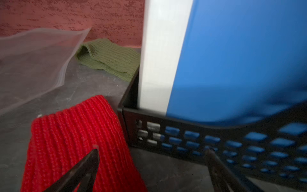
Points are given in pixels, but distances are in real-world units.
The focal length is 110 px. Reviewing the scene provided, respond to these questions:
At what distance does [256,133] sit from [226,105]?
0.032 meters

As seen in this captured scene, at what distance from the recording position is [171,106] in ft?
0.422

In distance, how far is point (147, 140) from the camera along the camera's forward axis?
146 millimetres

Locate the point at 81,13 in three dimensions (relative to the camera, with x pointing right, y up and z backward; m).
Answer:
(-0.229, 0.247, -0.349)

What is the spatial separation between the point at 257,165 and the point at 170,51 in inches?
6.31

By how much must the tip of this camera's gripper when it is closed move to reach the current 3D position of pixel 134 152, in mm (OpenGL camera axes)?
(-27, -31, -69)

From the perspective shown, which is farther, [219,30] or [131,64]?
[131,64]

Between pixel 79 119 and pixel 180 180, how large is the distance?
0.562 ft

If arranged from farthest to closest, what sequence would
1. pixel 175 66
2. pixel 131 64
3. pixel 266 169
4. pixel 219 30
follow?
1. pixel 131 64
2. pixel 266 169
3. pixel 175 66
4. pixel 219 30

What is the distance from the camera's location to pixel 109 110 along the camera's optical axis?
0.183 m

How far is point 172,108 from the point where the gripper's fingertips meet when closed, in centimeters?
5.5

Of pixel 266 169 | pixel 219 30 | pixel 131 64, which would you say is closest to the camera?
pixel 219 30

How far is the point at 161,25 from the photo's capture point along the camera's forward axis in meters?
0.095

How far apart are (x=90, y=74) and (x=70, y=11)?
23.2cm

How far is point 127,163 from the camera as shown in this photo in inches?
5.63

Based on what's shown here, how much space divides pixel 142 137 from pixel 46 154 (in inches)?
4.89

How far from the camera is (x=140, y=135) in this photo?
140 millimetres

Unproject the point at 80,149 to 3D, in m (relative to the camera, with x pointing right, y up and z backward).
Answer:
(-0.097, -0.069, -0.145)

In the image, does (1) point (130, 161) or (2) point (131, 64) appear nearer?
(1) point (130, 161)

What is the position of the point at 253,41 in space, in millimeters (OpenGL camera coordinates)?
(78, 38, -83)

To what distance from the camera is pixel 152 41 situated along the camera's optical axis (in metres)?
0.102

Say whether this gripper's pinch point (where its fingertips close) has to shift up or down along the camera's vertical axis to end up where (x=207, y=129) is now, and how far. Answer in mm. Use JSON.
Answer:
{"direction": "up", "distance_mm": 20}

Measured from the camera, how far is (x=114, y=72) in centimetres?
29.0

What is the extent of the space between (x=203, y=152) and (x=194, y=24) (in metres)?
0.135

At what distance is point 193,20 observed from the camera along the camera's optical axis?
0.283 feet

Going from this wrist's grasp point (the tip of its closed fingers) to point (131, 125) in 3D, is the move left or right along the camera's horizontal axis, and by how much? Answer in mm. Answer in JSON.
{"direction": "left", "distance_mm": 24}
